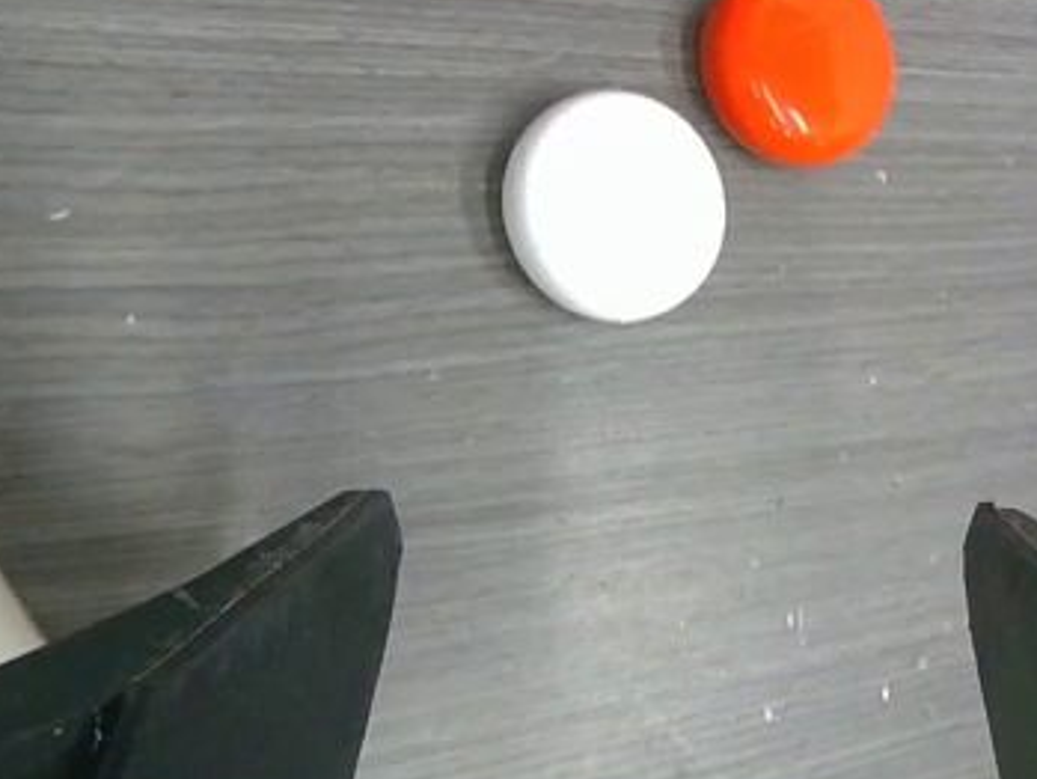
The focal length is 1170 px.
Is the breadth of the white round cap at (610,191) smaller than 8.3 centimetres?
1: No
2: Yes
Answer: 2: Yes
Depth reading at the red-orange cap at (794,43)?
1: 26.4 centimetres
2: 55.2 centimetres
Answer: 1: 26.4 centimetres
